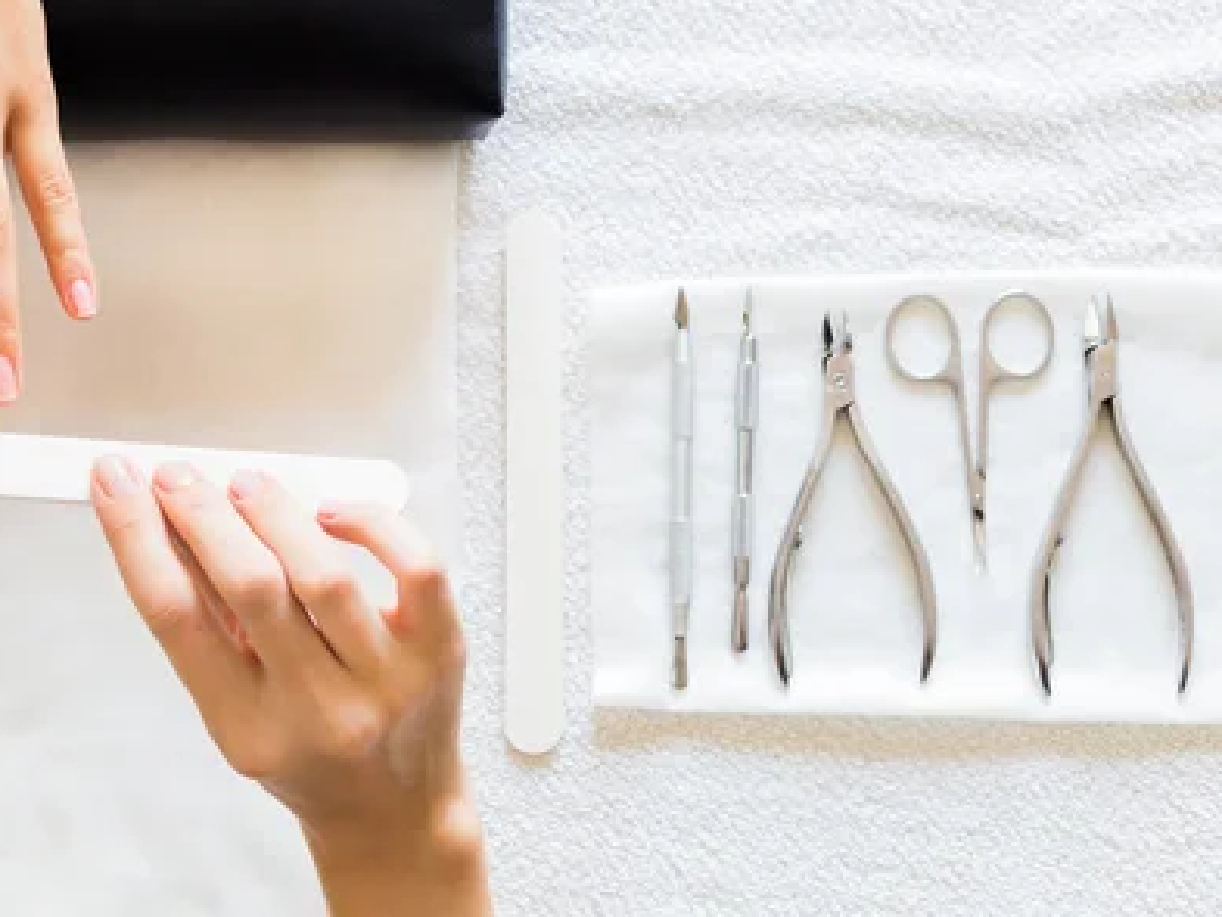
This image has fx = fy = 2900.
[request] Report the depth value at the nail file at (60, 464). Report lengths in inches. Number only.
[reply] 32.7
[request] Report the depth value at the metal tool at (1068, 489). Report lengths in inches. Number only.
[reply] 37.1
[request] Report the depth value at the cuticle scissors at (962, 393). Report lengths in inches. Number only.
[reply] 37.4
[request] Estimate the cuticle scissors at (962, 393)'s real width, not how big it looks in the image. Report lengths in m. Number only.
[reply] 0.050
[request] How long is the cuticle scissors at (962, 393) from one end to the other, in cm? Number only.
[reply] 9.0
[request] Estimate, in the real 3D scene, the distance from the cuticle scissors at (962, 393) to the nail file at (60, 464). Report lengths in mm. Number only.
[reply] 310
